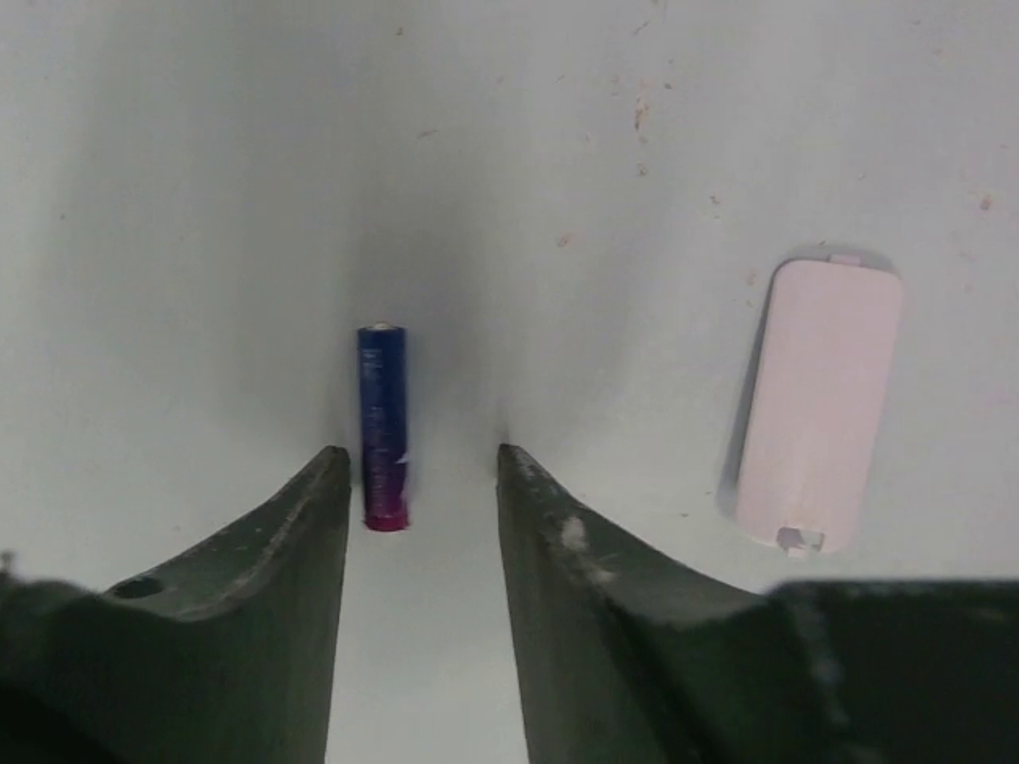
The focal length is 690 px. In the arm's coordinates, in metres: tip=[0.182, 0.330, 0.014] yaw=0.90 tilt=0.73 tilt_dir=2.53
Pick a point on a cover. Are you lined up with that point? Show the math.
Cover: at (817, 406)
Going straight down, the gripper lands at: (424, 460)
Error right in the picture ≈ 0.083 m
Error up in the picture ≈ 0.012 m
Picture right, in the arm's axes = (cos(yaw), sin(yaw)) = (cos(0.90), sin(0.90)) = (0.622, 0.783)
Picture up, in the arm's axes = (-sin(yaw), cos(yaw)) = (-0.783, 0.622)
Move = error right * picture right + error up * picture up = 0.083 * (0.622, 0.783) + 0.012 * (-0.783, 0.622) = (0.042, 0.072) m
New position = tip + move = (0.182, 0.330) + (0.042, 0.072) = (0.224, 0.402) m
Distance to move = sqrt(0.042^2 + 0.072^2) = 0.083 m
Lined up (within 0.02 m)? 0.083 >= 0.02, so no
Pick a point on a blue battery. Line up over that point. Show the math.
Blue battery: at (382, 417)
Going straight down, the gripper lands at: (424, 460)
Error right in the picture ≈ -0.009 m
Error up in the picture ≈ 0.011 m
Picture right, in the arm's axes = (cos(yaw), sin(yaw)) = (cos(0.90), sin(0.90)) = (0.622, 0.783)
Picture up, in the arm's axes = (-sin(yaw), cos(yaw)) = (-0.783, 0.622)
Move = error right * picture right + error up * picture up = -0.009 * (0.622, 0.783) + 0.011 * (-0.783, 0.622) = (-0.014, 0.000) m
New position = tip + move = (0.182, 0.330) + (-0.014, 0.000) = (0.168, 0.330) m
Distance to move = sqrt((-0.014)^2 + 0.000^2) = 0.014 m
Lined up before the move (within 0.02 m)? 0.014 < 0.02, so yes
